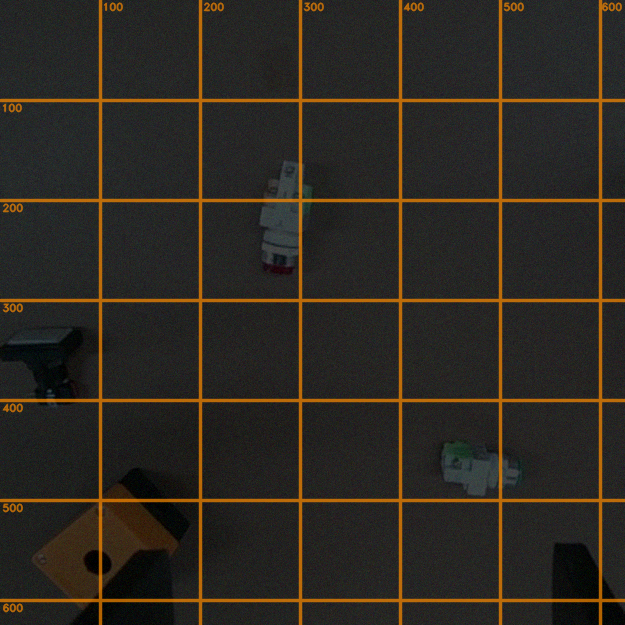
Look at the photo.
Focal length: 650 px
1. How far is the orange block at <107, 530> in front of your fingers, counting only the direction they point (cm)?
31.4
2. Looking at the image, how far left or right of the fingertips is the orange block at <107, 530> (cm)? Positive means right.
-21.8
